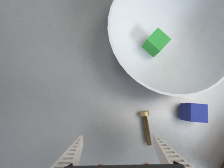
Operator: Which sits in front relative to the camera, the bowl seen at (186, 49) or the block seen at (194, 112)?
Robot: block
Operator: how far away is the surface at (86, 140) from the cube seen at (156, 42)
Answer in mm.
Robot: 189
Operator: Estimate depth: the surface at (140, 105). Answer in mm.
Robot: 231
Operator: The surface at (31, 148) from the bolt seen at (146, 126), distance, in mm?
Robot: 179
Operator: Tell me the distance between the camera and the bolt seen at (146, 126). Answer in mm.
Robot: 216
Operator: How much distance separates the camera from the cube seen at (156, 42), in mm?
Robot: 215
